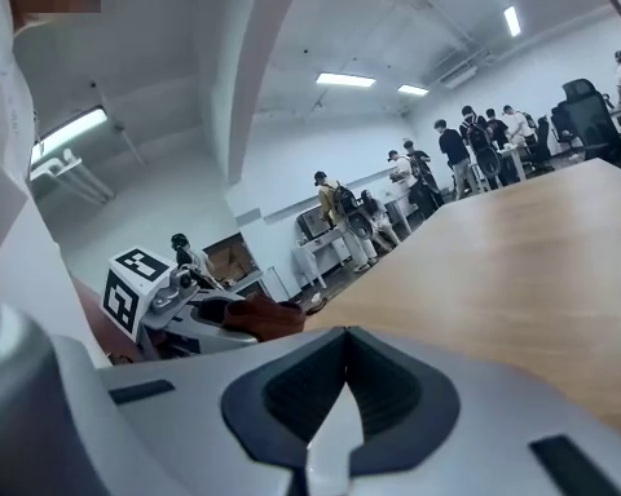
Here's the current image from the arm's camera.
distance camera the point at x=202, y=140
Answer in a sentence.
I'd say 2.76 m.
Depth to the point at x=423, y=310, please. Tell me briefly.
Looks like 0.29 m.
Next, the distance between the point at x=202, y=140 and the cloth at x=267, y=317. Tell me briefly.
Roughly 3.56 m in a straight line.
